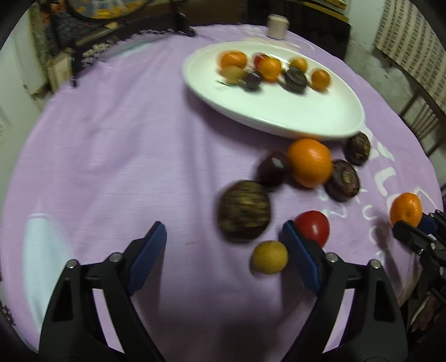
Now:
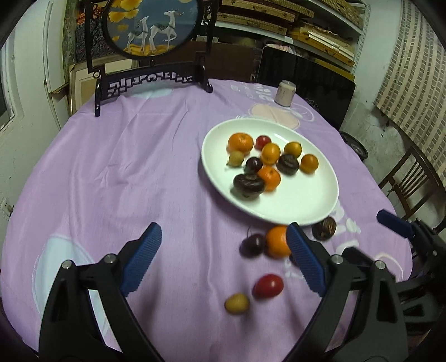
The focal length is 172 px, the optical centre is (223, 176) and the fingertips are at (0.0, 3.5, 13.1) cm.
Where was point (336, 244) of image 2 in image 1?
[373, 171]
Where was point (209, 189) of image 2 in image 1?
[200, 111]
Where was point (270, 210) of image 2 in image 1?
[285, 121]
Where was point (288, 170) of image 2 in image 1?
[296, 87]
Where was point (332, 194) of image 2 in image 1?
[356, 110]
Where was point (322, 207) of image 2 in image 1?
[348, 121]
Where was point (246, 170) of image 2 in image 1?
[244, 84]
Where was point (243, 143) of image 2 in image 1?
[235, 58]
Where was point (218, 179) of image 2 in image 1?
[209, 96]
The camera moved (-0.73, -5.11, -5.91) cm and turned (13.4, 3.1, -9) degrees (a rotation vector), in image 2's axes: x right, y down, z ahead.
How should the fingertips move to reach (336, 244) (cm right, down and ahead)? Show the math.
In image 1: (373, 171)
Lens distortion: too large to triangulate
Depth by eye ~ 21.7 cm
Right of the camera ~ 18.4 cm
Down from the camera ~ 11.0 cm
Offset = (right, down, depth) - fingertips = (18.4, 11.0, 21.7) - (0.0, 3.5, 13.1) = (18.4, 7.5, 8.6) cm
Between the fingers? no
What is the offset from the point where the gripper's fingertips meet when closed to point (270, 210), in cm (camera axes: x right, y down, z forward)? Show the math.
In image 1: (285, 121)
Lens distortion: too large to triangulate
Depth by eye ~ 23.9 cm
Right of the camera ~ 6.8 cm
Down from the camera ~ 4.9 cm
Offset = (right, down, depth) - fingertips = (6.8, 4.9, 23.9) - (0.0, 3.5, 13.1) = (6.8, 1.4, 10.8) cm
Between the fingers? no
